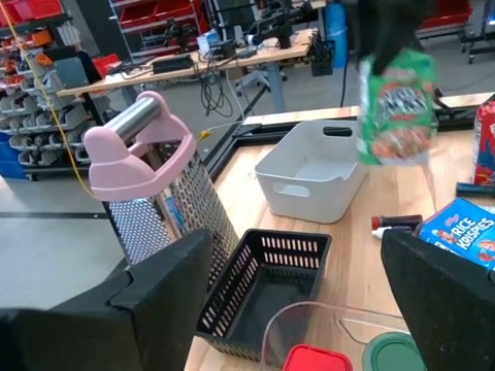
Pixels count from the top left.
Ignoring the half of the frame that the green packet @ x=397, y=117 is in, which half remains to look at, left or right?
left
Suppose a check flags an error unless the green packet @ x=397, y=117 sits left of the gripper from the camera's view. Would the check pass?
no
